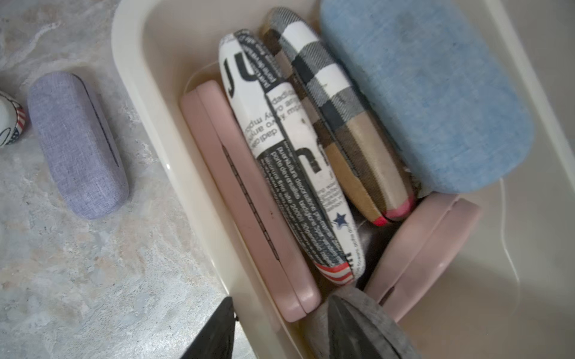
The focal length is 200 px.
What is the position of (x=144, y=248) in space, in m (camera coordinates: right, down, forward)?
(-0.168, 0.067, 0.254)

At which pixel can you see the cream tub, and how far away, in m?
[140, 103], 0.107 m

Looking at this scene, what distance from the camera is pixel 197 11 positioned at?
12.5 centimetres

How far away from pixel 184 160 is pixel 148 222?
19.4 cm

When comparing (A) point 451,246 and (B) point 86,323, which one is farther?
(B) point 86,323

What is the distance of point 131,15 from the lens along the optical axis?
4.25 inches

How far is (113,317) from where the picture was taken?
0.797 ft

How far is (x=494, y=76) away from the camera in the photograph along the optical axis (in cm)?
11.5

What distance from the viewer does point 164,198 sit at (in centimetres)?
26.1

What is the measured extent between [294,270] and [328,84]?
0.11 meters

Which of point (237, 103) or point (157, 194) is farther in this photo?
point (157, 194)

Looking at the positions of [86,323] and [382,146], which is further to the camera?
[86,323]

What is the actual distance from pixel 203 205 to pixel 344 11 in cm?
13.3

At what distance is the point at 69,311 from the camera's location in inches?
9.32

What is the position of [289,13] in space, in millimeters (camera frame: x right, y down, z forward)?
(8, -110, 134)

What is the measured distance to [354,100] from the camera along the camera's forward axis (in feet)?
0.40

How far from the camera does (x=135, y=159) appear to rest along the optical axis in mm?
260

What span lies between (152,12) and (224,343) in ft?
0.52
